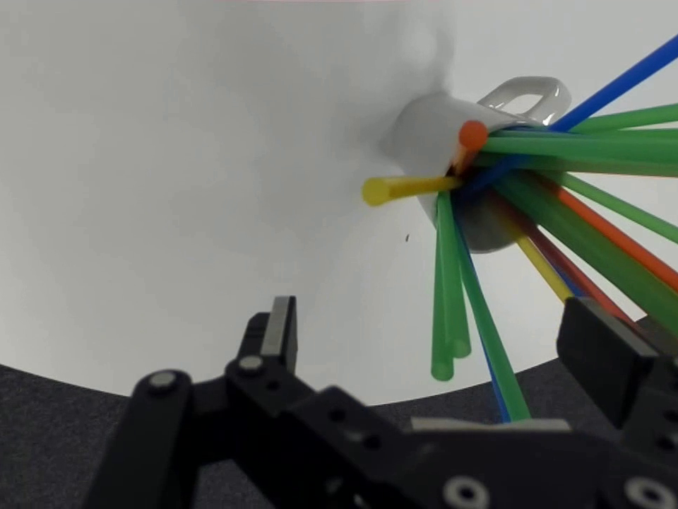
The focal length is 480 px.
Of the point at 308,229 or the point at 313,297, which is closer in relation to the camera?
the point at 308,229

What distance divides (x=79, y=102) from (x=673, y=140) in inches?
12.39

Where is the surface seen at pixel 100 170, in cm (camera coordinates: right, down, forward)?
(-16.3, -5.8, 32.8)

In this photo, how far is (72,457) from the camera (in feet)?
5.11

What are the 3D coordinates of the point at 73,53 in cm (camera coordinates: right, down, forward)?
(-15.9, -12.1, 28.8)

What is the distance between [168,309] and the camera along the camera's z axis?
404 mm

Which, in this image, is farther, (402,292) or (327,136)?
(402,292)

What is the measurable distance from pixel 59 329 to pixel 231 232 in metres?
0.16

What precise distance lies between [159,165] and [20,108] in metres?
0.09

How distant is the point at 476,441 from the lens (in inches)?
3.31

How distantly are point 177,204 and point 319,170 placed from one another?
109mm

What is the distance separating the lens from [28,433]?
1457 millimetres

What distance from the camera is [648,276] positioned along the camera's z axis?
25.7cm

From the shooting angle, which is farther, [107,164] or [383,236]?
[383,236]

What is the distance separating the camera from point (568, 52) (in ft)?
1.23

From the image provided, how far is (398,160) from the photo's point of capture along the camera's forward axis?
1.216 ft

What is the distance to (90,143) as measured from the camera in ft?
1.04
